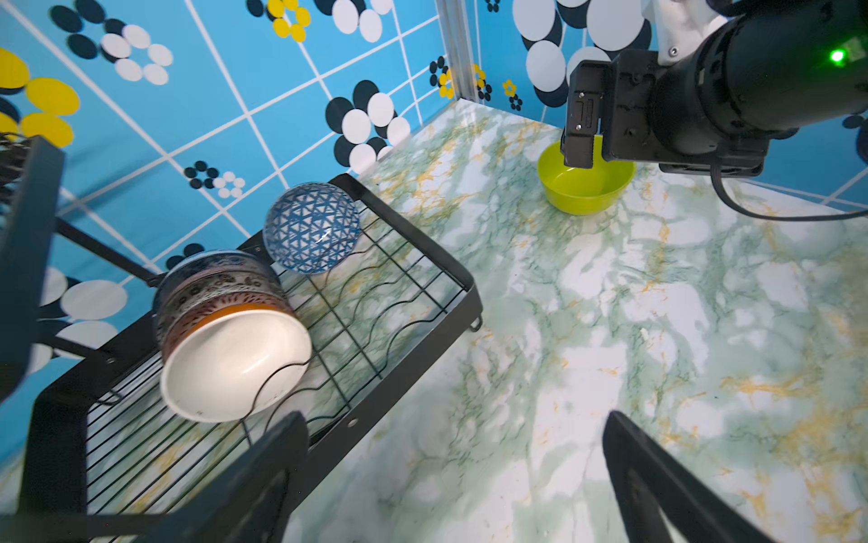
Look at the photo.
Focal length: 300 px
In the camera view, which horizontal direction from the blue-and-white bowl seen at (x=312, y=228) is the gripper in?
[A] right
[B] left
A
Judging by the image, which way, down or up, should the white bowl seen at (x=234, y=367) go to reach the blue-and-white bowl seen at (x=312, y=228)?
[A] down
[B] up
B
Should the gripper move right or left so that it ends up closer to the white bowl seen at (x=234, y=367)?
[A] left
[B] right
A
